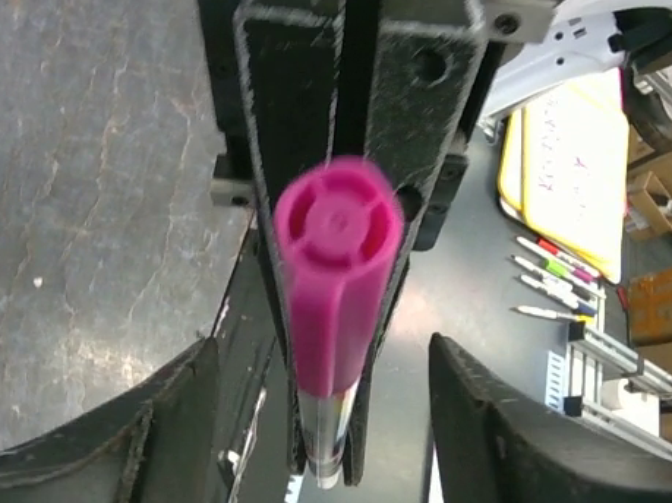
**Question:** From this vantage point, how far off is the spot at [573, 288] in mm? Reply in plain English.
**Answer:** From the lens, the spot at [573, 288] is about 861mm away.

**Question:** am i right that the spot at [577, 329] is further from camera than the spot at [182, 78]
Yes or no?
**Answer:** Yes.

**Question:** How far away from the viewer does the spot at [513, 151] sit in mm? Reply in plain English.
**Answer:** Relative to the camera, the spot at [513, 151] sits at a depth of 856mm.

